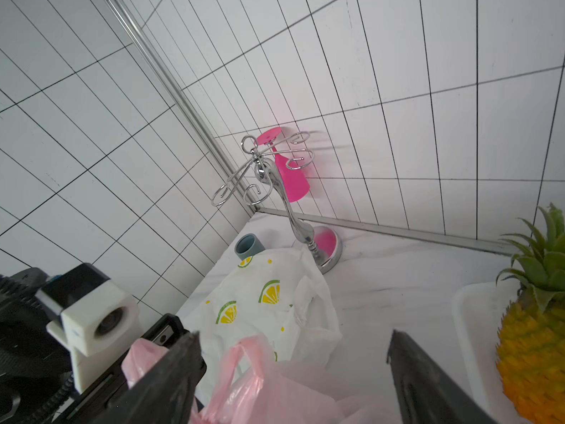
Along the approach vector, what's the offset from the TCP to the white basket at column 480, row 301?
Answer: 0.183 metres.
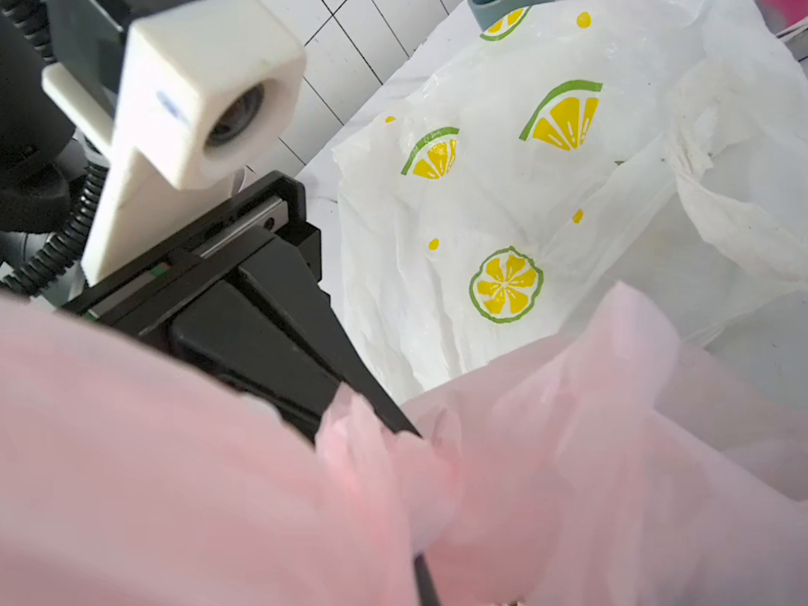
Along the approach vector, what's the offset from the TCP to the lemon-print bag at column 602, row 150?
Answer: 0.336 metres.
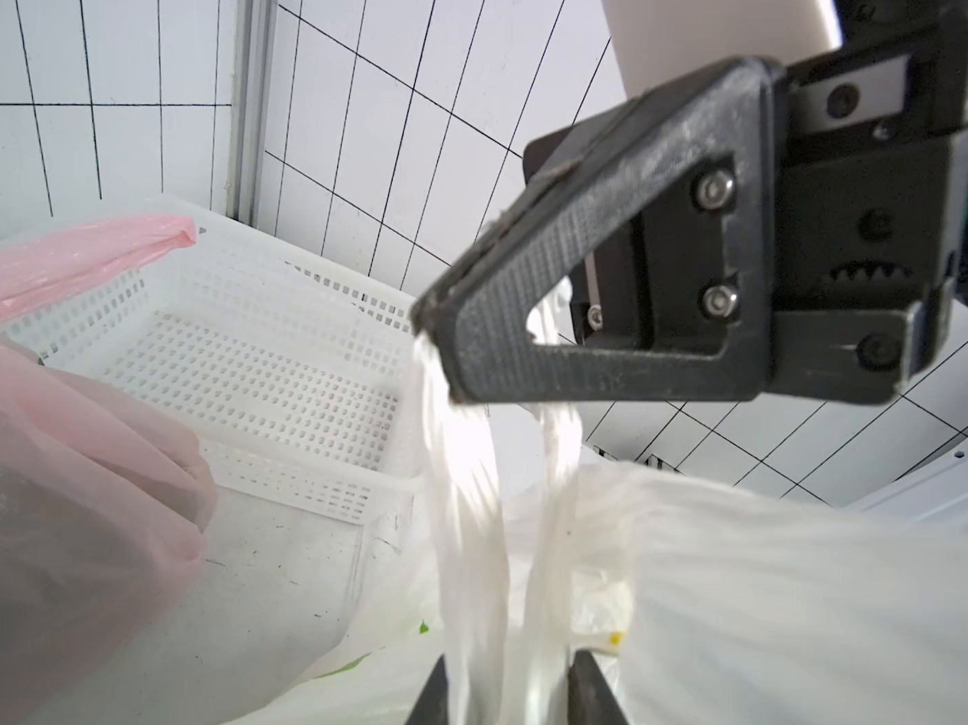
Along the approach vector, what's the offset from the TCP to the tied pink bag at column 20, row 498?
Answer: 0.110 metres.
